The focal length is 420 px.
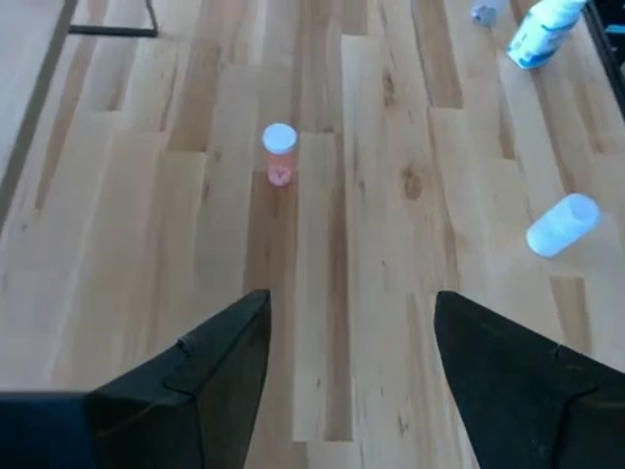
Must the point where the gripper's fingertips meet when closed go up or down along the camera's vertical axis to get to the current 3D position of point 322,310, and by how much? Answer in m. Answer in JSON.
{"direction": "down", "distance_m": 0.042}

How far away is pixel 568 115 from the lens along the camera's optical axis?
452 mm

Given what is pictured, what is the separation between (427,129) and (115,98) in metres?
0.32

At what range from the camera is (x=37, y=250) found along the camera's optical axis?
0.35 m

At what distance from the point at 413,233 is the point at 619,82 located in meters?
0.33

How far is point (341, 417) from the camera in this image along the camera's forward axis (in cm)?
31.2

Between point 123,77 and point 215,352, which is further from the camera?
point 123,77

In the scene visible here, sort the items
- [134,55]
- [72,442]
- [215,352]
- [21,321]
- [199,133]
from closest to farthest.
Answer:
[72,442]
[215,352]
[21,321]
[199,133]
[134,55]

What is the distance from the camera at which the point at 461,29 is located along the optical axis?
19.69 inches

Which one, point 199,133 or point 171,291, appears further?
point 199,133

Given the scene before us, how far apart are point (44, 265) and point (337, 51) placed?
359 mm

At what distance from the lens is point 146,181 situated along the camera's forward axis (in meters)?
0.39

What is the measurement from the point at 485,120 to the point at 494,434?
42.5cm

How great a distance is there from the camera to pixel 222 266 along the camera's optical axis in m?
0.36

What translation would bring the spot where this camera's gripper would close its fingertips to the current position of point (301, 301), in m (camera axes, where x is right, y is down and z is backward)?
(-0.022, 0.035, -0.238)

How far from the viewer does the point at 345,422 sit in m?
0.31

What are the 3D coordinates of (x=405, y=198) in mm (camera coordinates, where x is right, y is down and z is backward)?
(88, -34, -395)

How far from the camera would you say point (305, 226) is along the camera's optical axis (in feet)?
1.24

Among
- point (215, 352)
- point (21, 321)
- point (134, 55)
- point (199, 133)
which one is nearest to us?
point (215, 352)

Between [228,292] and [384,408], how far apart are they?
0.15 m

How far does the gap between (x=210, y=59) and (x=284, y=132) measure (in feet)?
0.57

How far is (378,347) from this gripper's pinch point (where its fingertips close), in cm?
24.1

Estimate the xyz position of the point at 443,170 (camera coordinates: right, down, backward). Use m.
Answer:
(0.129, -0.063, -0.412)

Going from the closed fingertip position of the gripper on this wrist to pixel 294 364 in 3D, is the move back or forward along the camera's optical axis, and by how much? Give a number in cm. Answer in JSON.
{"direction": "forward", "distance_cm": 21.7}

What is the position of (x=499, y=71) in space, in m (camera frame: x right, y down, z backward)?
(0.214, -0.187, -0.475)

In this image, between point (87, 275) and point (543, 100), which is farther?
point (543, 100)

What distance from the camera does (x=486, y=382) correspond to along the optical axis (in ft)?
0.26
